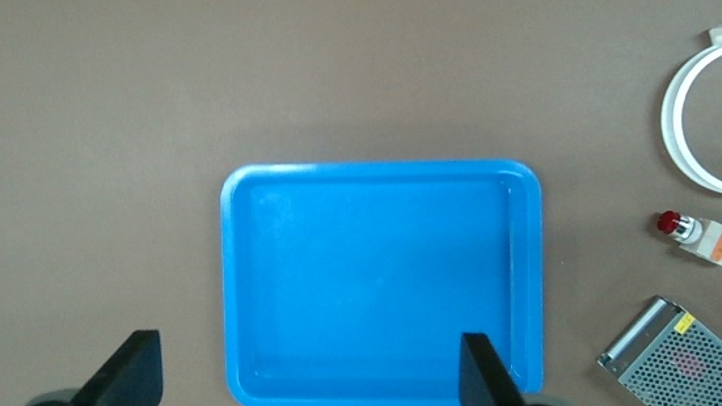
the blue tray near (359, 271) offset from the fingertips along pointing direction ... 38.8 cm
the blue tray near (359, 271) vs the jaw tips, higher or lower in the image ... Higher
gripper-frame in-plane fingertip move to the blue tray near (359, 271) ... Right 2.9 cm; down 8.5 cm
